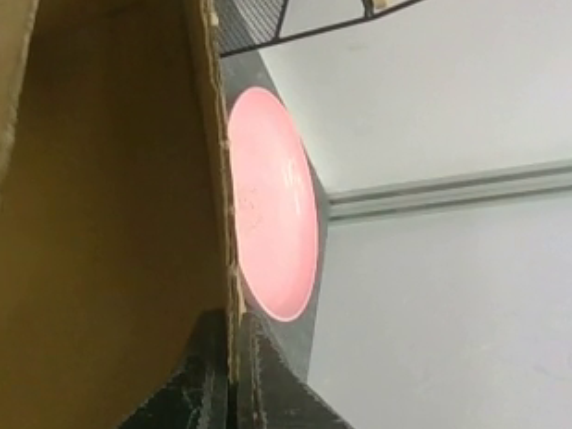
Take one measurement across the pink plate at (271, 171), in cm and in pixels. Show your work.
Physical span: about 19.9 cm
Edges: (265, 88), (284, 321)
Span in the image = sqrt((284 - 265)^2 + (321 - 88)^2) = 234 px
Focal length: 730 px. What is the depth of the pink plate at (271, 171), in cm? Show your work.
Depth = focal length * physical span / span in the image = 730 * 19.9 / 234 = 62.1 cm
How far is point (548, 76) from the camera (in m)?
0.705
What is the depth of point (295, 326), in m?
0.708
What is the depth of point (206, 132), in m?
0.157
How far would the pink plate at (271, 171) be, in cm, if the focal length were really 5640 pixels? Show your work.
Depth = focal length * physical span / span in the image = 5640 * 19.9 / 234 = 479.6 cm
